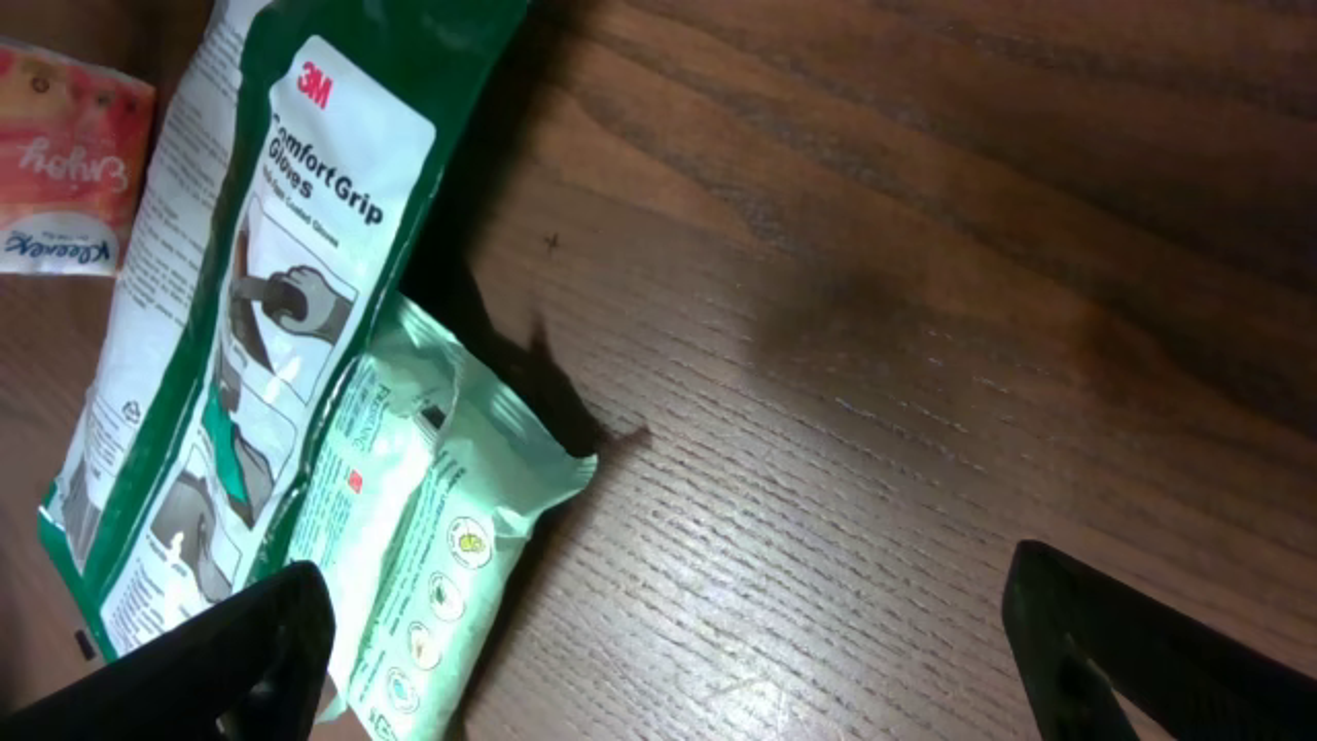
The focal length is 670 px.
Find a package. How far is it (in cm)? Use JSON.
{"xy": [75, 106], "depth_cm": 21.7}
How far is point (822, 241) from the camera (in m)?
0.142
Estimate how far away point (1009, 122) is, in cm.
12.5
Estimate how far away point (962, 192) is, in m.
0.129
